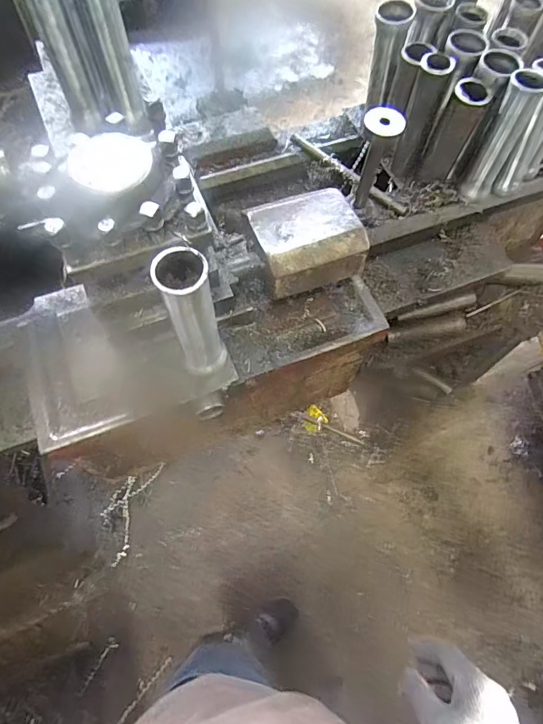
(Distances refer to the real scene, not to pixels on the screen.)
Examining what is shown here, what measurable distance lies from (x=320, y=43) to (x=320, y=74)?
19.4 centimetres

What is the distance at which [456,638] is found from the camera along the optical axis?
3.942ft

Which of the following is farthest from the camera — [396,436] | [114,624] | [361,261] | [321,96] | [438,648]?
[321,96]

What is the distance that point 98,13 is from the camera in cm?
54.5

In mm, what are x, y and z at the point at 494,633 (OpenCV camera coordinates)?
(629, 765, 1210)

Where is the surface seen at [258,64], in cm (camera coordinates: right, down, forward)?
(-6.4, -151.1, 218.6)

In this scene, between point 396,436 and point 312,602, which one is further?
point 396,436

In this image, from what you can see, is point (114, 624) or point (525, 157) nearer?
point (525, 157)

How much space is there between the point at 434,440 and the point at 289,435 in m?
0.481

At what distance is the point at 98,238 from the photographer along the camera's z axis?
1.377 ft

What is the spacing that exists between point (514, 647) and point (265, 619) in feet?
2.290

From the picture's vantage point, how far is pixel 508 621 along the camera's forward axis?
122.5 cm

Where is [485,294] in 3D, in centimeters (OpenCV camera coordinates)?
(49.4, -15.6, 99.3)

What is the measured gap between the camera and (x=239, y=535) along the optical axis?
130.1 cm

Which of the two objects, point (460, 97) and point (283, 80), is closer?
point (460, 97)

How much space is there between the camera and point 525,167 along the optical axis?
0.706 meters

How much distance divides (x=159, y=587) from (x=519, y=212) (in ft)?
4.328

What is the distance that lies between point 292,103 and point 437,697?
2226mm

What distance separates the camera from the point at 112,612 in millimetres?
1198

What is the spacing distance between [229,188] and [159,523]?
992 mm

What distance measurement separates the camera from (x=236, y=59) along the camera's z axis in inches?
87.53

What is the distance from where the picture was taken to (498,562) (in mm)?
1289

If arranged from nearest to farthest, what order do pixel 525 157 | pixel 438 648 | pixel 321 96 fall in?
pixel 438 648 < pixel 525 157 < pixel 321 96
